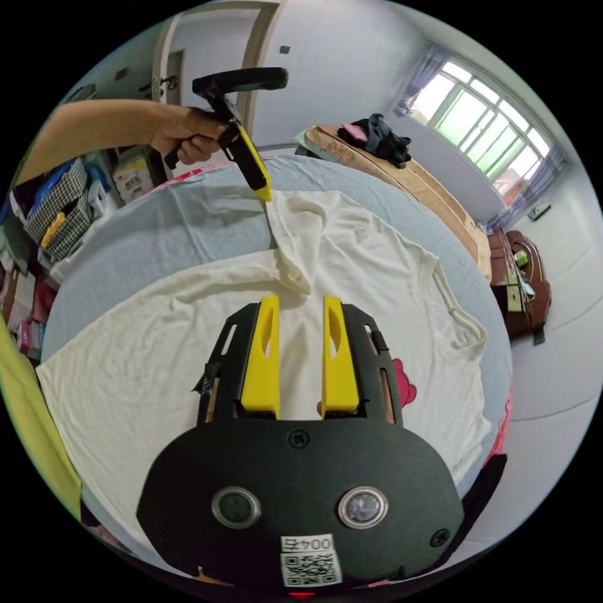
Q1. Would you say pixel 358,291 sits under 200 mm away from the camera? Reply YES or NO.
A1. NO

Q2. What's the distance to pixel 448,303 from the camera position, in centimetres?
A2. 40.2 cm

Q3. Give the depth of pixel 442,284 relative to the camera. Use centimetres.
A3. 42.1 cm

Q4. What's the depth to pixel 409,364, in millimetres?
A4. 296 mm

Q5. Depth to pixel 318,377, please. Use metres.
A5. 0.247 m

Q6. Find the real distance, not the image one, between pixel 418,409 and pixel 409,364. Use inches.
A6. 3.9 in

